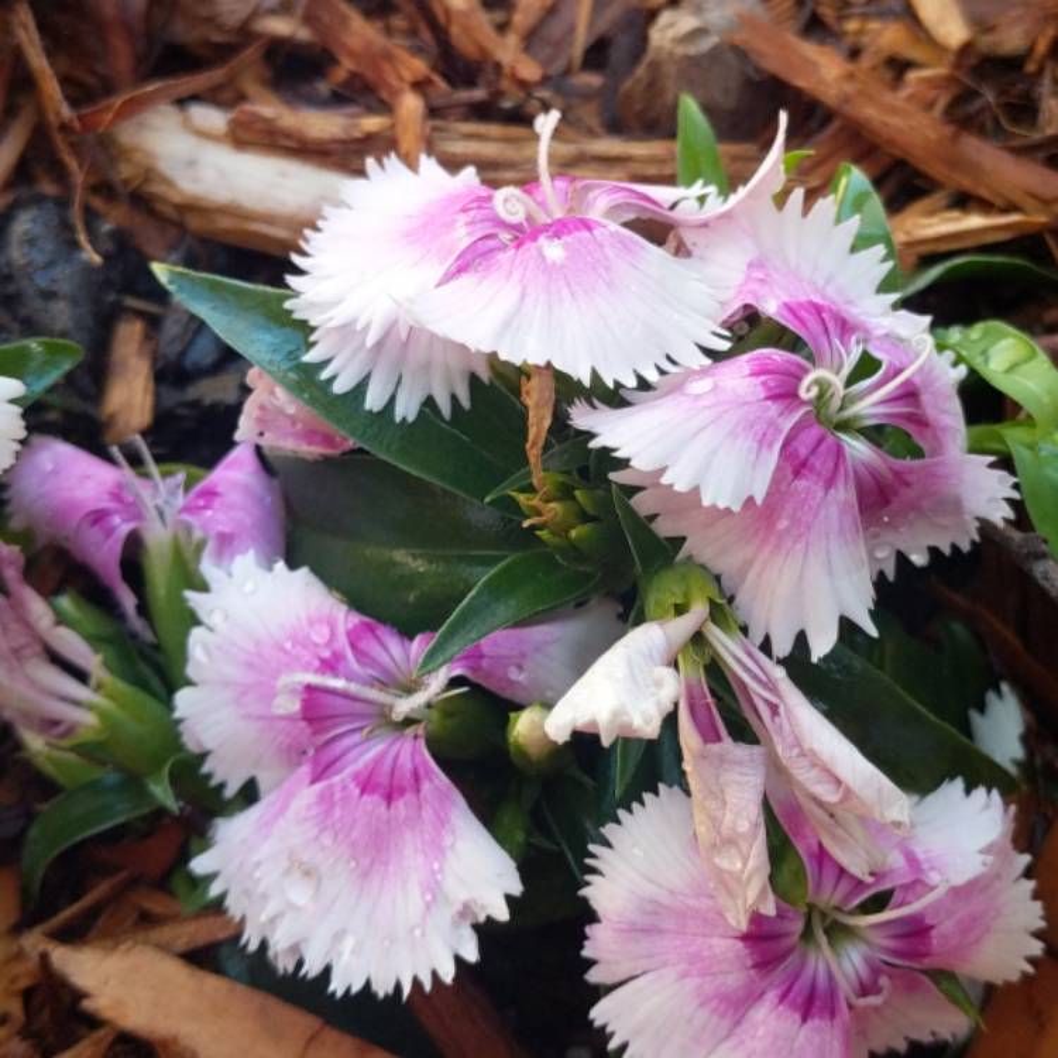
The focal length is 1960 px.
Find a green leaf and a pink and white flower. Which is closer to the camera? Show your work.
Green leaf: pixel (377, 432), depth ≈ 18.4 cm
Pink and white flower: pixel (505, 281), depth ≈ 16.3 cm
Comparison: 16.3 < 18.4
Answer: pink and white flower
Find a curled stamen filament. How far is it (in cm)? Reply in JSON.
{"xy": [892, 910], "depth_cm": 17.0}
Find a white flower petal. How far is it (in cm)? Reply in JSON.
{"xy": [627, 684], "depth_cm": 14.9}
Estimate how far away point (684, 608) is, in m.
0.17
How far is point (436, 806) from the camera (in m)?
0.17
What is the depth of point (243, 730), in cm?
18.3
